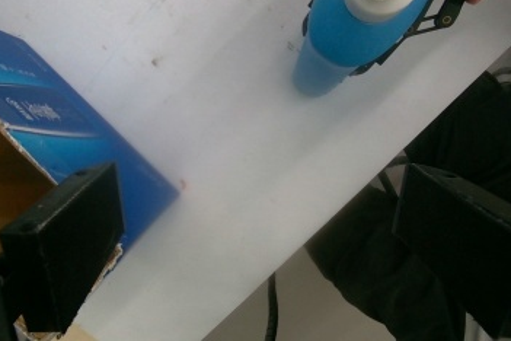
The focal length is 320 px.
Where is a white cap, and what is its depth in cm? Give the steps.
Pixel: (373, 6)
Edges: (347, 7), (406, 7)
Apparent span = 406 - 347 = 59 px
Actual span ≈ 2.6 cm
Distance from the camera = focal length · actual span / apparent span = 320 · 2.6 / 59 = 14.1 cm
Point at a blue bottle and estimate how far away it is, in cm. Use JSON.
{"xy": [361, 21], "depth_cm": 15.5}
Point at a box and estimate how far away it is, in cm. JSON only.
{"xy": [13, 131], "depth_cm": 20.0}
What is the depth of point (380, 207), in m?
0.487
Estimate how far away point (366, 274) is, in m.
0.454
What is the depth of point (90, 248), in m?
0.085
